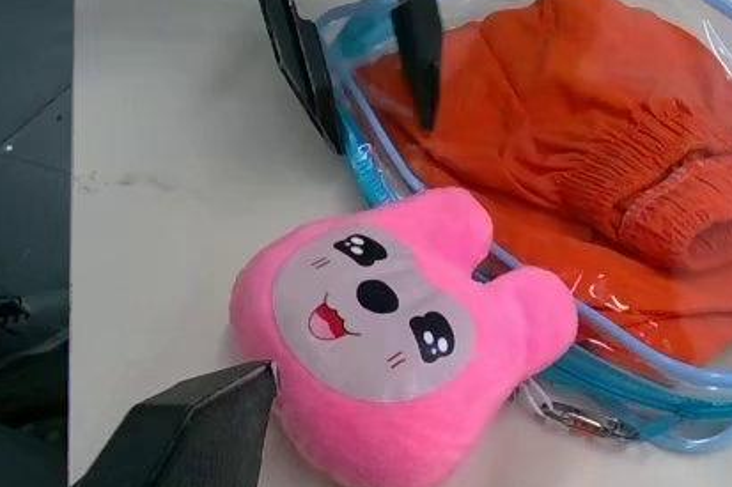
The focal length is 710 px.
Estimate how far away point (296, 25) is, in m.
0.266
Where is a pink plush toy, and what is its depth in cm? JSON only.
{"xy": [396, 351], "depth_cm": 18.6}
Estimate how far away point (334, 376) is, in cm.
18.4
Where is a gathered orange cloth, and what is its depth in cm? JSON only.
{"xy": [630, 172], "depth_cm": 27.3}
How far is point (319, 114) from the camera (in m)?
0.274
